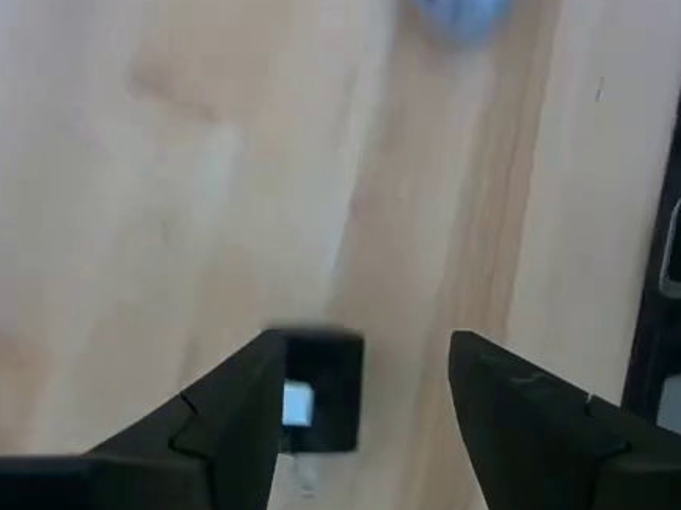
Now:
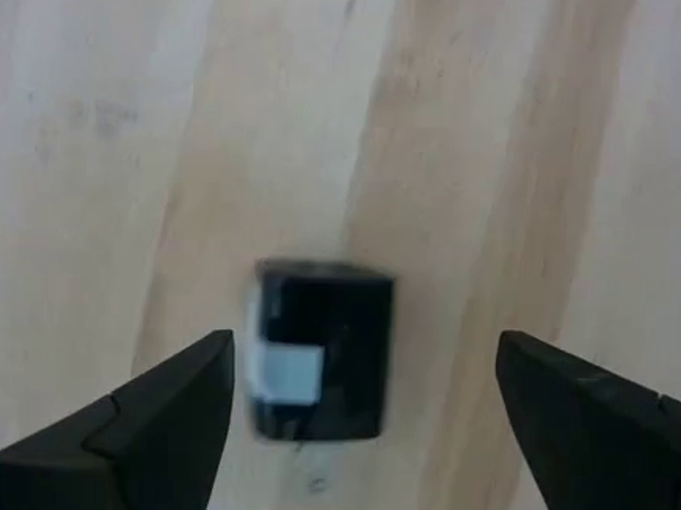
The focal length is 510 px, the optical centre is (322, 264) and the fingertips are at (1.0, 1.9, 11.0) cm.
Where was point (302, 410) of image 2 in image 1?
[295, 429]
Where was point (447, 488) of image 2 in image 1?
[413, 500]
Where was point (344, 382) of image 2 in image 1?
[326, 409]
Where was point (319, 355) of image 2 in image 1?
[308, 390]
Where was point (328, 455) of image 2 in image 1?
[317, 469]
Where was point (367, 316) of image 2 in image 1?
[342, 362]
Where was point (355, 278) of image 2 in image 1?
[335, 338]
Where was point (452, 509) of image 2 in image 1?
out of view
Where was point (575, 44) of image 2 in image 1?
[494, 176]
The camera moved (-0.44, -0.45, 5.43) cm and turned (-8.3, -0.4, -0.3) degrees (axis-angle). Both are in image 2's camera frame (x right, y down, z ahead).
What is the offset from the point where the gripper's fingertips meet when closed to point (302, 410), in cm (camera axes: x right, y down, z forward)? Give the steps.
Same point in image 1: (295, 429)
Lens distortion: small
Corrected for the turn = (295, 429) rotated by (8.3, 0.4, 0.3) degrees = (299, 350)
Shift in y = 350 - 410 = -60 px
Pixels from centre = 350 - 264 = 86 px
Depth = (focal length * move down - pixels from centre * move ahead) / shift = (510 * (-0.45) - 86 * 5.43) / (-60) = (-229.5 - 466.98) / (-60) = -696.48 / (-60) = 11.6 cm
Right of the camera = (x - centre x) * depth / focal length = (302 - 322) * 11.6 / 510 = -0.5 cm
Down from the camera = (y - centre y) * depth / focal length = (410 - 264) * 11.6 / 510 = 3.3 cm
Offset = (right, down, depth) - fingertips = (-0.5, 3.3, 11.6) - (1.0, 1.9, 11.0) = (-1.5, 1.4, 0.6) cm
Would the fingertips close on that exact spot? maybe
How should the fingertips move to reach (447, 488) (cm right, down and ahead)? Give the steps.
Same point in image 1: (413, 500)
Lens distortion: small
Corrected for the turn = (413, 500) rotated by (8.3, 0.4, 0.3) degrees = (411, 416)
Shift in y = 416 - 488 = -72 px
Pixels from centre = 416 - 264 = 152 px
Depth = (focal length * move down - pixels from centre * move ahead) / shift = (510 * (-0.45) - 152 * 5.43) / (-72) = (-229.5 - 825.36) / (-72) = -1054.86 / (-72) = 14.7 cm
Right of the camera = (x - centre x) * depth / focal length = (447 - 322) * 14.7 / 510 = 3.6 cm
Down from the camera = (y - centre y) * depth / focal length = (488 - 264) * 14.7 / 510 = 6.5 cm
Offset = (right, down, depth) - fingertips = (3.6, 6.5, 14.7) - (1.0, 1.9, 11.0) = (2.6, 4.6, 3.7) cm
Would the fingertips close on that exact spot? no
